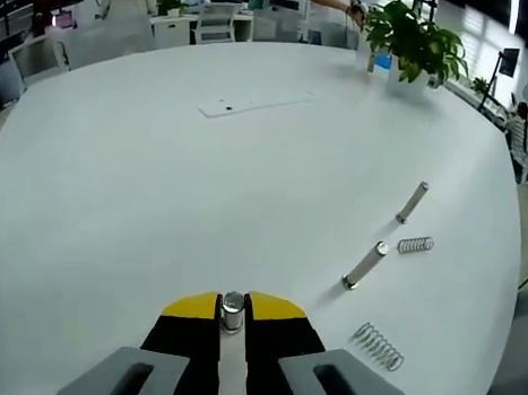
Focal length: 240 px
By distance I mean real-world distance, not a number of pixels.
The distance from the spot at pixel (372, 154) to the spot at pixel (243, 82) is 12.9 inches.
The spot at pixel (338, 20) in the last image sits 44.7 inches from the camera.
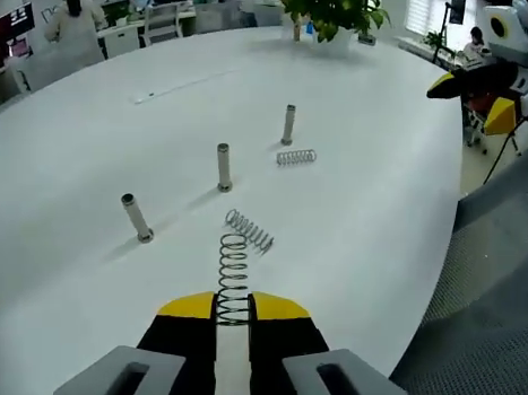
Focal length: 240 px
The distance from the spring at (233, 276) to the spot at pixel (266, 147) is 7.6 inches.
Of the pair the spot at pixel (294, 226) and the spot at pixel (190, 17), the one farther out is the spot at pixel (190, 17).
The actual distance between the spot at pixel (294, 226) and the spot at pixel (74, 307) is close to 9.2 inches.
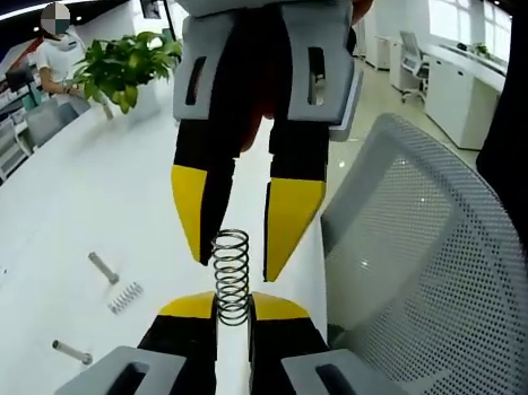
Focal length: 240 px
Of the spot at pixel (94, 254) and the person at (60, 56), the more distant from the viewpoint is the person at (60, 56).
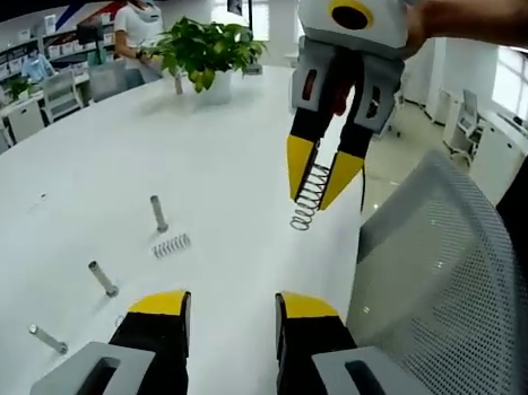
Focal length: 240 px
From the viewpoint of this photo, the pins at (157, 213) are 11.9 inches away.
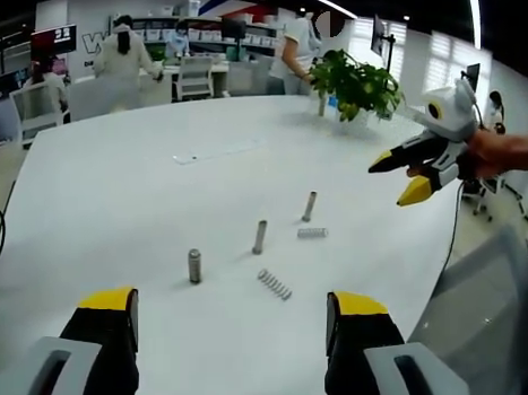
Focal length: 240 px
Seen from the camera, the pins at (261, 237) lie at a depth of 13.2 inches.
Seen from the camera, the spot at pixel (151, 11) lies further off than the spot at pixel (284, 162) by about 124.3 inches.
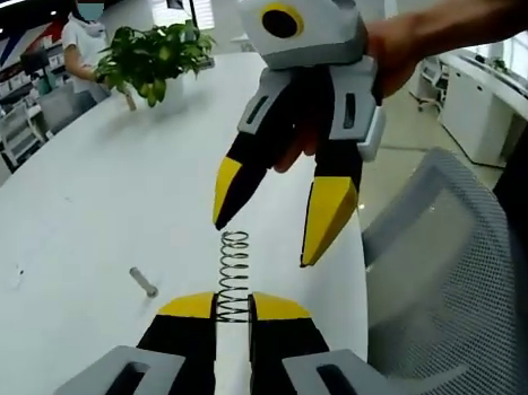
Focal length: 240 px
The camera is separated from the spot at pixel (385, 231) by 11.8 inches.
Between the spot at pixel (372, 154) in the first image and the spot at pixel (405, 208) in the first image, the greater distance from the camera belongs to the spot at pixel (372, 154) in the first image.
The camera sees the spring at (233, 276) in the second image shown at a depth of 7.7 inches.
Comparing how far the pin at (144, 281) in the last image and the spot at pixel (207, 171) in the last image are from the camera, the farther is the spot at pixel (207, 171) in the last image.
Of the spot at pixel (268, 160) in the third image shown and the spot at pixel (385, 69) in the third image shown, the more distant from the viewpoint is the spot at pixel (385, 69) in the third image shown.
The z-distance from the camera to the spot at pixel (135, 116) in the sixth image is 29.8 inches.
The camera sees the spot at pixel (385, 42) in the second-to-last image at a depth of 71.7 inches.
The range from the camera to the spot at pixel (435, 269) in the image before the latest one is 13.8 inches.
